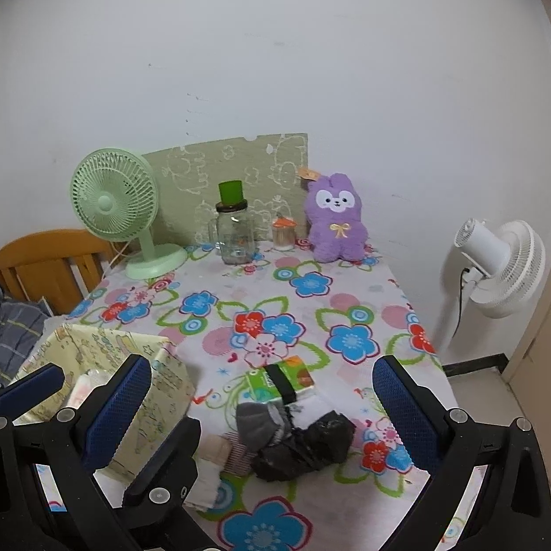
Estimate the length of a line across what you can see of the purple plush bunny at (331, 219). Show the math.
Real span ≈ 12.4 cm
Endpoints: (308, 223), (361, 216)
Span in pixels = √((361 - 308)² + (223 - 216)²) = 53 px
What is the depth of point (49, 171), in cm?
65.3
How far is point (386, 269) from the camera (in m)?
0.540
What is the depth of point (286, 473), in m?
0.207
